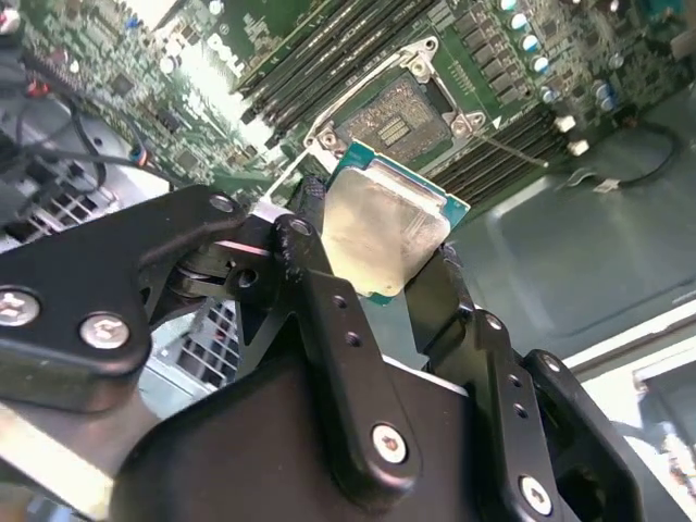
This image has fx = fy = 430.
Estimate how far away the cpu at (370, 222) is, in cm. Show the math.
True size ≈ 4.1 cm
Endpoints: (326, 196), (429, 258)
Size in pixels = √((429 - 326)² + (258 - 196)²) = 120 px
Distance from the camera = focal length × true size / size in pixels = 430 × 4.1 / 120 = 14.7 cm
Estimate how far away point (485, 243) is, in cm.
29.4
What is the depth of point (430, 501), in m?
0.065
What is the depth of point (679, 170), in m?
0.227
